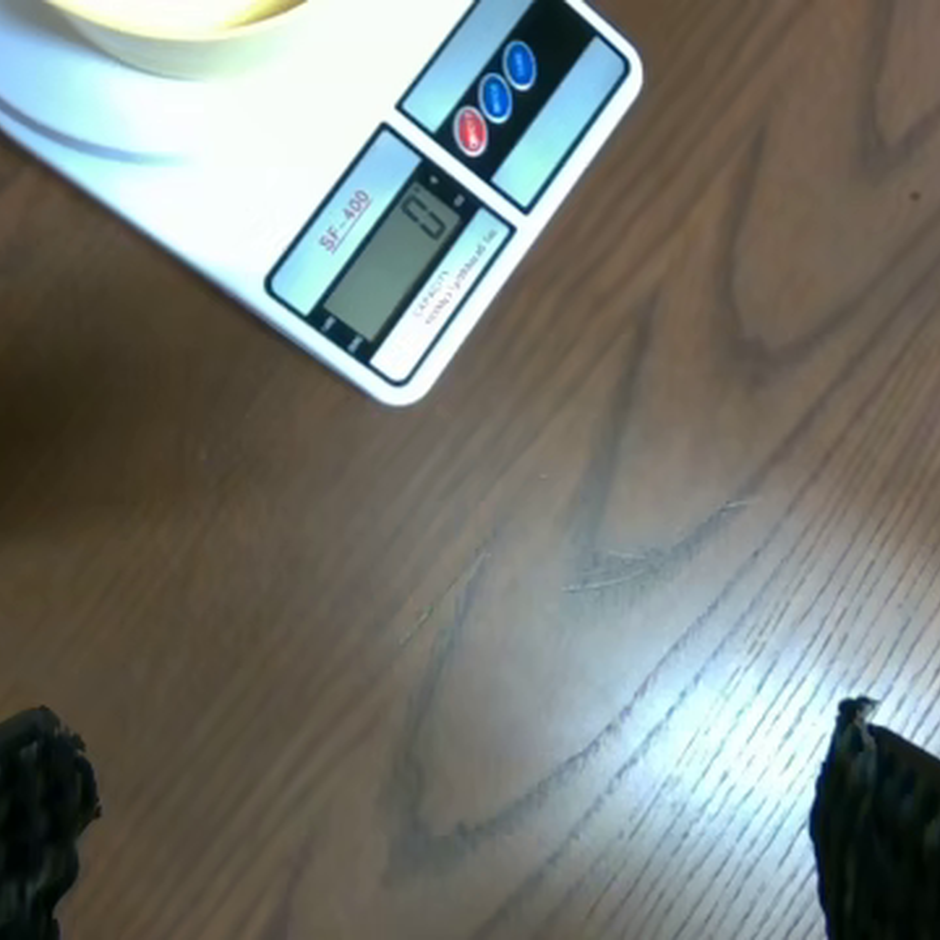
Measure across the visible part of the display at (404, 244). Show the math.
Physical size: about 5.1 cm
Opposite edges: (347, 322), (439, 198)
Apparent size = sqrt((439 - 347)^2 + (322 - 198)^2) = 154 px
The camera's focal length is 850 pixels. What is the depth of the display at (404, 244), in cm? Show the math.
Distance = focal length * physical size / apparent size = 850 * 5.1 / 154 = 28.1 cm
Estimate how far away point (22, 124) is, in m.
0.256
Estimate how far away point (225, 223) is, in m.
0.264
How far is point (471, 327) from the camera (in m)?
0.282
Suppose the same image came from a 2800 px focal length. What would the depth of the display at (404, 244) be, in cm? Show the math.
Distance = focal length * physical size / apparent size = 2800 * 5.1 / 154 = 92.7 cm
